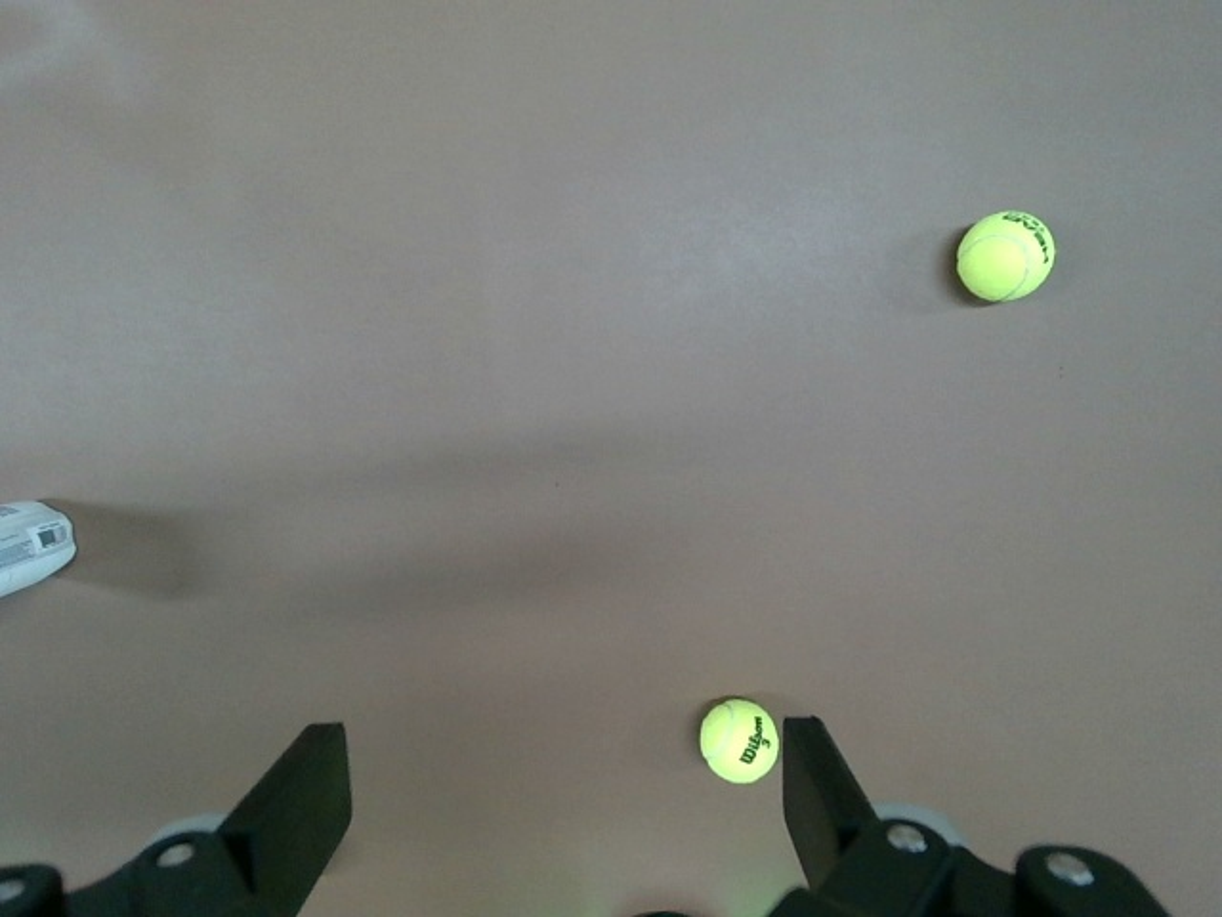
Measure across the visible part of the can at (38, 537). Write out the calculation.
Physical span ≈ 7.3 cm
Edge pixels: (38, 501), (38, 581)
Span in the image = 581 − 501 = 80 px
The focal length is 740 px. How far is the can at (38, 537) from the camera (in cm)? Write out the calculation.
Depth = focal length × physical span / span in the image = 740 × 7.3 / 80 = 67.5 cm
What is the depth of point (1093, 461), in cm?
62.1
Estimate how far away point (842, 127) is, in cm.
58.2
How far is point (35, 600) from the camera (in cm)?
68.9
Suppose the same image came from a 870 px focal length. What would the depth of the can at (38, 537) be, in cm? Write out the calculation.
Depth = focal length × physical span / span in the image = 870 × 7.3 / 80 = 79.4 cm
